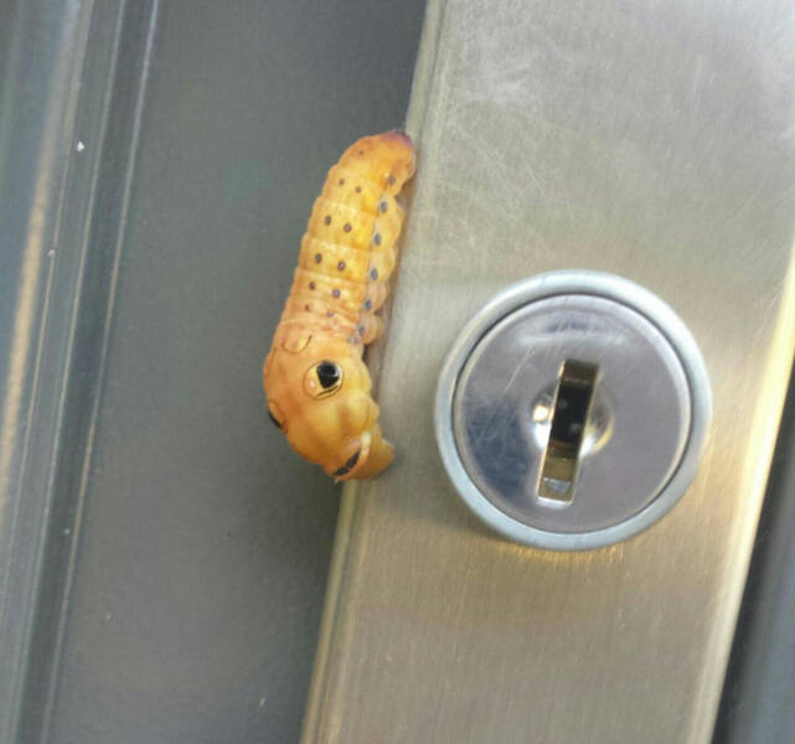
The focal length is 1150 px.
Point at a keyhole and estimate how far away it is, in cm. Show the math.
Location: (567, 430)
Edges: (555, 505), (581, 362)
Size in the image = √((581 − 555)² + (505 − 362)²) = 145 px
Real size ≈ 1.6 cm
Distance from the camera = focal length × real size ÷ size in the image = 1150 × 1.6 ÷ 145 = 12.7 cm
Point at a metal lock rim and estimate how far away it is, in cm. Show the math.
Location: (543, 293)
Edges: (506, 536), (633, 283)
Size in the image = √((633 − 506)² + (536 − 283)²) = 283 px
Real size ≈ 3.2 cm
Distance from the camera = focal length × real size ÷ size in the image = 1150 × 3.2 ÷ 283 = 13.0 cm
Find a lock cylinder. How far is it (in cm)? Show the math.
Location: (572, 409)
Edges: (497, 531), (646, 290)
Size in the image = √((646 − 497)² + (531 − 290)²) = 283 px
Real size ≈ 3.2 cm
Distance from the camera = focal length × real size ÷ size in the image = 1150 × 3.2 ÷ 283 = 13.0 cm
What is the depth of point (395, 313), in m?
0.137
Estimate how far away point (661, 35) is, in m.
0.131
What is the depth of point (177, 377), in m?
0.165
